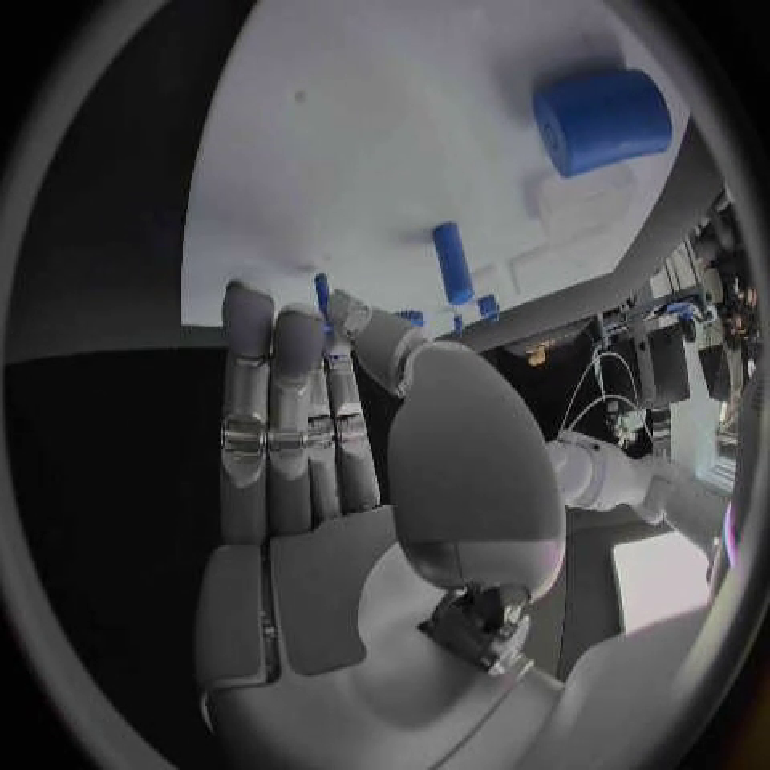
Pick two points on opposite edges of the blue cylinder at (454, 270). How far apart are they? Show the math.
Physical size ≈ 4.0 cm
Edges: (444, 223), (461, 301)
Size in pixels = √((461 - 444)² + (301 - 223)²) = 80 px
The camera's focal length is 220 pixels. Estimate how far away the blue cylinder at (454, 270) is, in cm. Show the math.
Distance = focal length × physical size / size in pixels = 220 × 4.0 / 80 = 11.0 cm
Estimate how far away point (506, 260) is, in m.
0.170
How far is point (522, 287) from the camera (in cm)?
22.9
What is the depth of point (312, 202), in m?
0.085
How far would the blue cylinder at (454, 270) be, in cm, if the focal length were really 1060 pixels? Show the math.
Distance = focal length × physical size / size in pixels = 1060 × 4.0 / 80 = 53.0 cm
